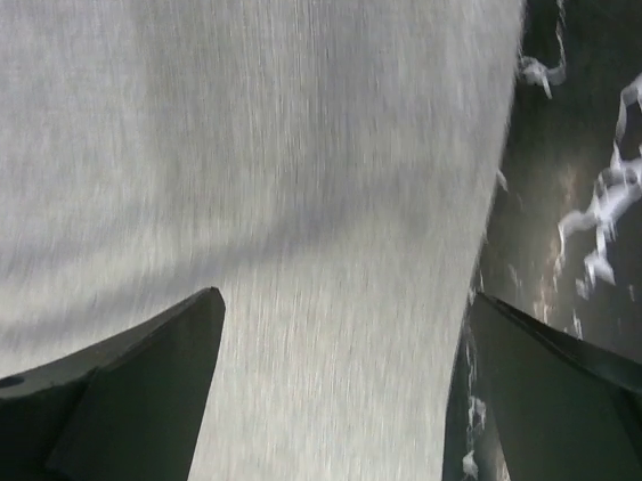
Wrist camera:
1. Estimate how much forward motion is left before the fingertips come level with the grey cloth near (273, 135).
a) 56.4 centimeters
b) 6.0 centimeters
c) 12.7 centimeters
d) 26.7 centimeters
b) 6.0 centimeters
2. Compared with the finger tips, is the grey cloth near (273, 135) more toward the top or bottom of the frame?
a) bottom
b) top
b) top
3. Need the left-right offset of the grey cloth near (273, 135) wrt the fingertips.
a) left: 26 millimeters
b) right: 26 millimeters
a) left: 26 millimeters
